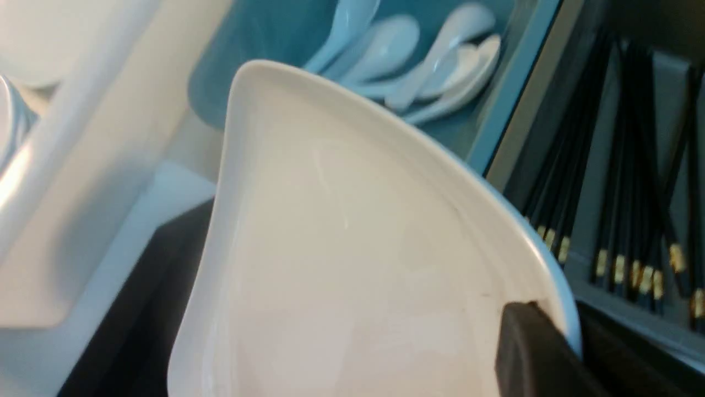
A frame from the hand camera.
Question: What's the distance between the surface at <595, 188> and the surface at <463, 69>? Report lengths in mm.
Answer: 153 millimetres

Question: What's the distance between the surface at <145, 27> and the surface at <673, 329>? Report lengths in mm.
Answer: 405 millimetres

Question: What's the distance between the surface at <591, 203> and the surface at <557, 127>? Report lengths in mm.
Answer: 73 millimetres

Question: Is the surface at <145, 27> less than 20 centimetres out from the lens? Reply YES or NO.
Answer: NO

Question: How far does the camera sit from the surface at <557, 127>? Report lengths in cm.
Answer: 44.3 centimetres

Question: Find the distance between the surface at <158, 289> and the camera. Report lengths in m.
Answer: 0.407 metres

